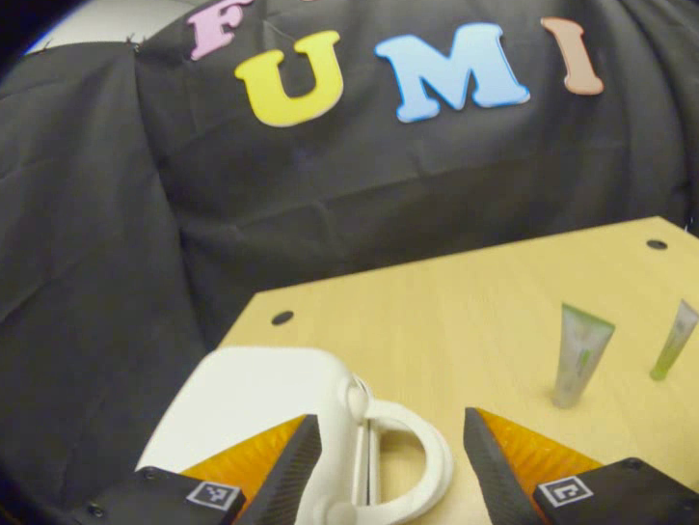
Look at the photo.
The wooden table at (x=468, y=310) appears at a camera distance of twenty-two inches.
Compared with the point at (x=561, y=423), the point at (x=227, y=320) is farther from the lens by forty-four inches.
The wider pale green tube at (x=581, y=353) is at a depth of ten inches.
